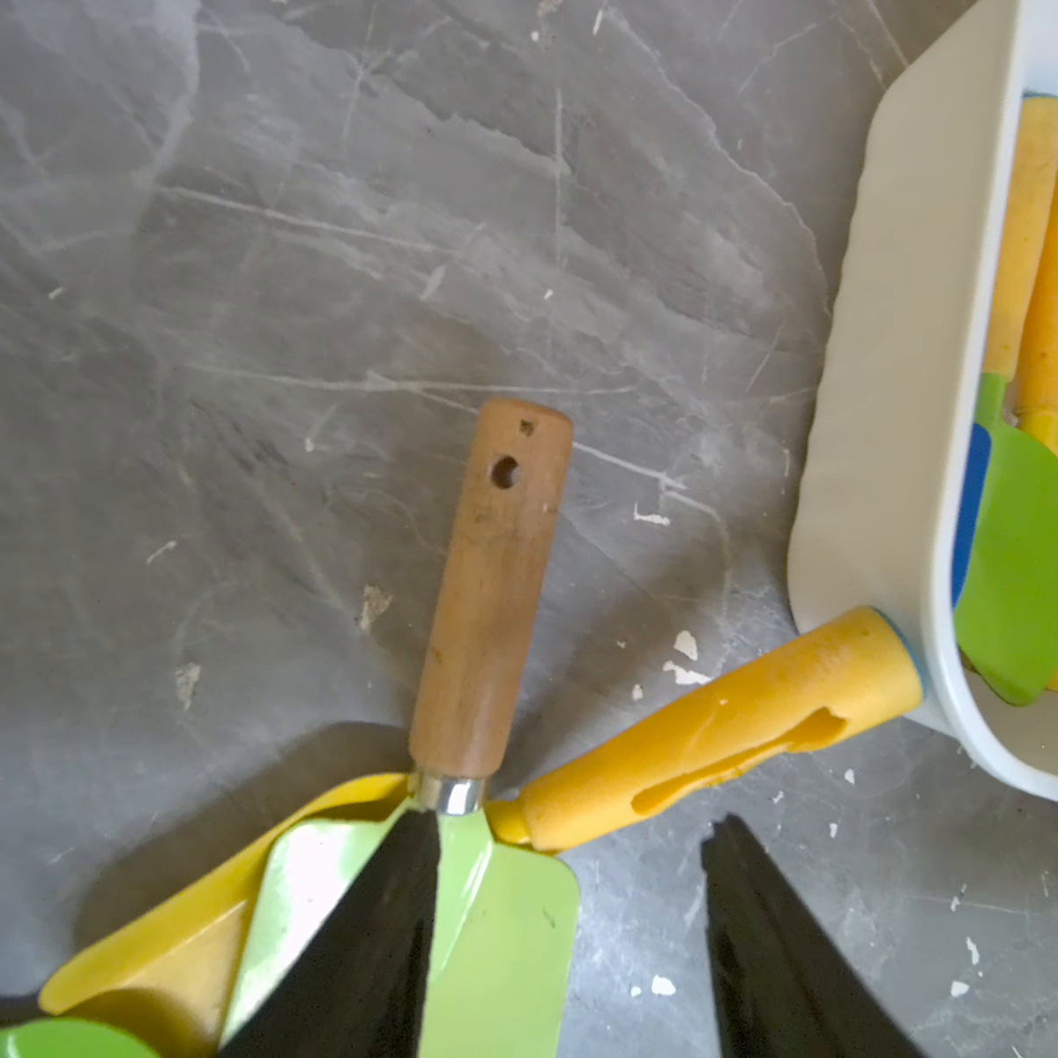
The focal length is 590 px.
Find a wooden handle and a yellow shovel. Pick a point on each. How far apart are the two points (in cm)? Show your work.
Wooden handle: at (492, 586), depth: about 12.9 cm
Yellow shovel: at (718, 722), depth: about 14.0 cm
Offset across the image: about 6.1 cm
Depth offset = 14.0 - 12.9 = 1.1 cm
Straight-line distance = sqrt(offset across the image^2 + depth offset^2) = sqrt(6.1^2 + 1.1^2) = 6.2 cm
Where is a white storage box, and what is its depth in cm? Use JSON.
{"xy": [890, 385], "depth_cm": 16.8}
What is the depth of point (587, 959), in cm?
17.2
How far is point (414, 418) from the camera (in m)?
0.16
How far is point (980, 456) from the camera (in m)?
0.20
